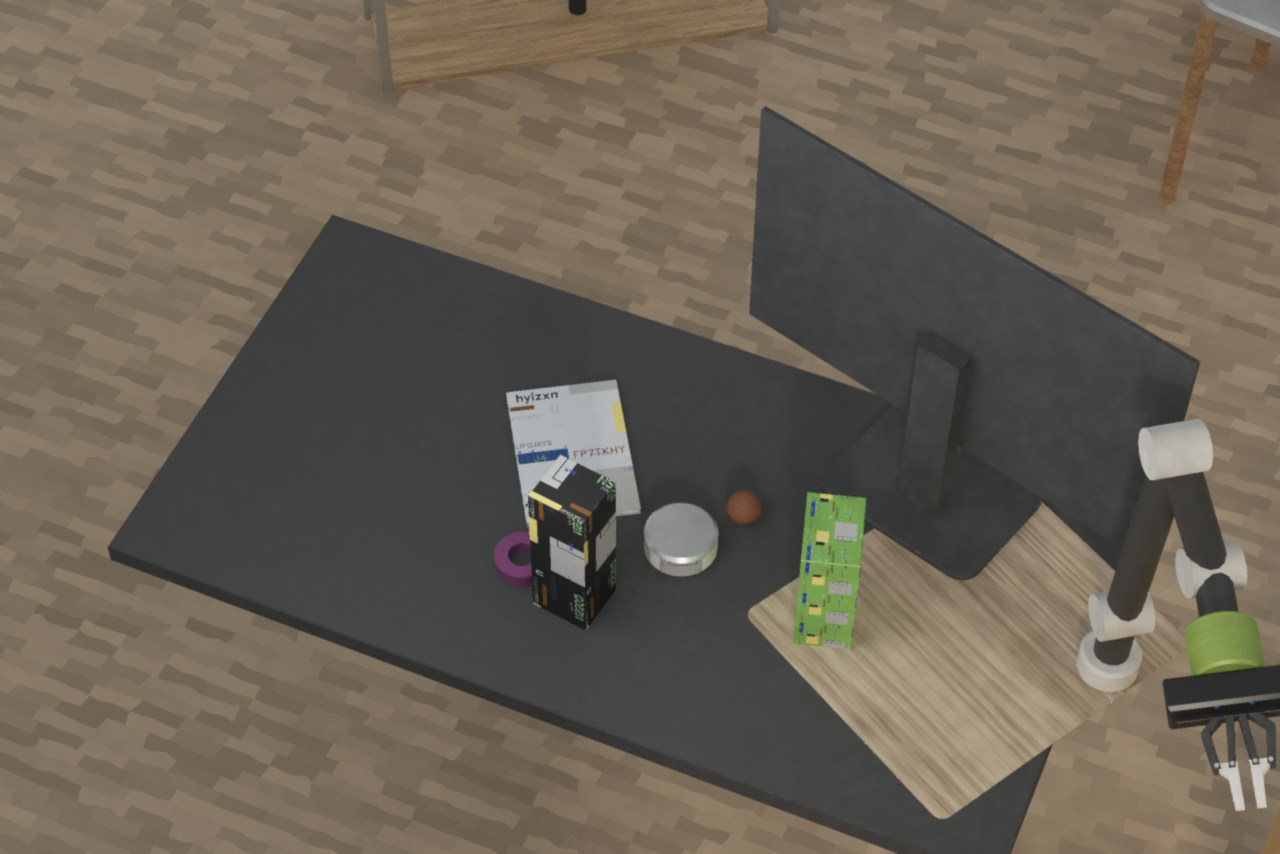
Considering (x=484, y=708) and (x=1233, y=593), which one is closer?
(x=1233, y=593)

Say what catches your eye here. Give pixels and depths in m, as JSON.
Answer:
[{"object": "book", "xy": [574, 435], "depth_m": 3.117}]

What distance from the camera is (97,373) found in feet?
13.89

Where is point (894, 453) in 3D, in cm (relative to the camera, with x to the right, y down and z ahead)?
(30.1, 3.1, 310.1)

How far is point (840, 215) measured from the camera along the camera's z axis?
9.338 feet

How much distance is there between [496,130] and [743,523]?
1702mm

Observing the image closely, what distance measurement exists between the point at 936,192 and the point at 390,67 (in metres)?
0.97

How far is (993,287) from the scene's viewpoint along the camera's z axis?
2.75m

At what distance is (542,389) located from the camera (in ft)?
10.37

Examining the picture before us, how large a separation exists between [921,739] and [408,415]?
0.74 m

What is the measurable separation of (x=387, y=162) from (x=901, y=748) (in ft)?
6.49

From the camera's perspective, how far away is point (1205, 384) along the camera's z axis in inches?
166.60

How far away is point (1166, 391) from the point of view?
2.66m

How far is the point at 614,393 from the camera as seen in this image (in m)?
3.16

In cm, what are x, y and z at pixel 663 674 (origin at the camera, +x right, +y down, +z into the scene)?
(2.6, 27.6, 292.4)

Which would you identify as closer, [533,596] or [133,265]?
[533,596]

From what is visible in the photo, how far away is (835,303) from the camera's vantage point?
9.703ft
